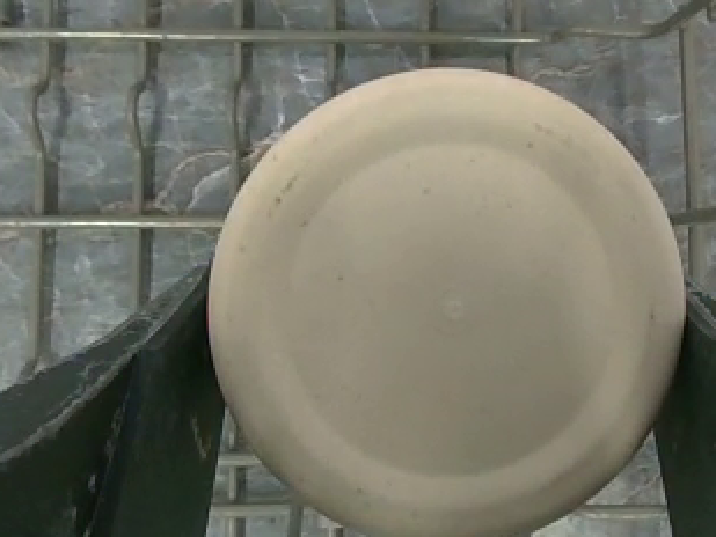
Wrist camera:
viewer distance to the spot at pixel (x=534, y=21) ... 282 mm
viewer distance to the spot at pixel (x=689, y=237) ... 276 mm
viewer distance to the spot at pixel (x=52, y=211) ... 284 mm
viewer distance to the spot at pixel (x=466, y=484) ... 117 mm
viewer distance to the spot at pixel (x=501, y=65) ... 282 mm
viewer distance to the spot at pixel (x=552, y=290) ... 114 mm
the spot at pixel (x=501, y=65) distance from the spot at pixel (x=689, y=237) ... 80 mm
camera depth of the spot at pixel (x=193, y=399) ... 123 mm
